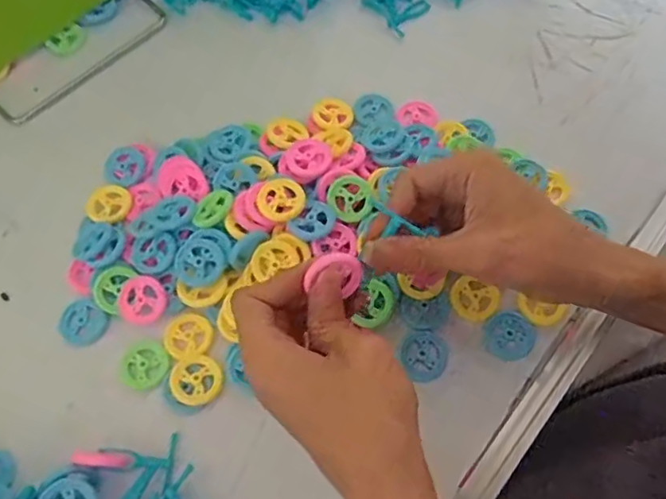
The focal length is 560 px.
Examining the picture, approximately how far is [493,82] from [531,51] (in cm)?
4.1

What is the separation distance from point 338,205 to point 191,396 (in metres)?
0.146

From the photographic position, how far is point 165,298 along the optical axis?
35.8cm

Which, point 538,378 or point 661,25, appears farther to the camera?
point 661,25

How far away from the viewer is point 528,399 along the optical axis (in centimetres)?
32.8

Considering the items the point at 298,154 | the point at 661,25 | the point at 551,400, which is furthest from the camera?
the point at 661,25

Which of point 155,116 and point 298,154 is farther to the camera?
point 155,116

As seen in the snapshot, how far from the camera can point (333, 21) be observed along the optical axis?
461mm

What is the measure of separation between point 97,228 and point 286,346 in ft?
0.634

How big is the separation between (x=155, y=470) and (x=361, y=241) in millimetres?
178

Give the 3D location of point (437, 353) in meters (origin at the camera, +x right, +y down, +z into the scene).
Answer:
(0.064, 0.064, 0.345)

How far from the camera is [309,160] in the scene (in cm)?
37.1

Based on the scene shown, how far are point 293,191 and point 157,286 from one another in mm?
104

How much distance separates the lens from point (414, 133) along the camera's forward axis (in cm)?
38.7

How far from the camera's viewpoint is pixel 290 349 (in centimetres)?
25.0

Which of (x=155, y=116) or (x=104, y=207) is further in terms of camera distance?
(x=155, y=116)

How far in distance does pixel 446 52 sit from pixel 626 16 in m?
0.149

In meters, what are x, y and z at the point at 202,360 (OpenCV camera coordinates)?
(-0.078, 0.067, 0.344)

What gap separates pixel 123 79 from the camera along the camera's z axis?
1.534ft

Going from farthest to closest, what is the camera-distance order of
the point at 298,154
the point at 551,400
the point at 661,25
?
the point at 661,25
the point at 298,154
the point at 551,400

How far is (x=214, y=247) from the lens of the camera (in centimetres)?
35.4

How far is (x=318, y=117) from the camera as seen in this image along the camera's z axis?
40.7 cm

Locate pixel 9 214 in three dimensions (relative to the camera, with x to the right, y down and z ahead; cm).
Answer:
(-22.7, -2.4, 40.8)
